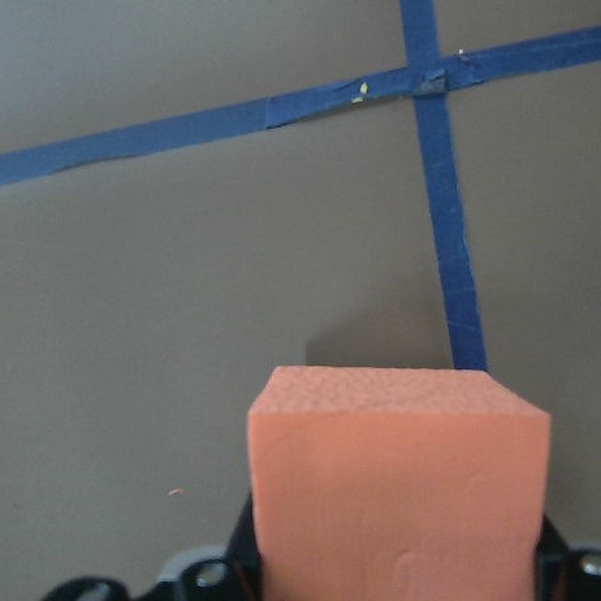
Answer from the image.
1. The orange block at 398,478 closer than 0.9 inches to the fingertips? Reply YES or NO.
NO
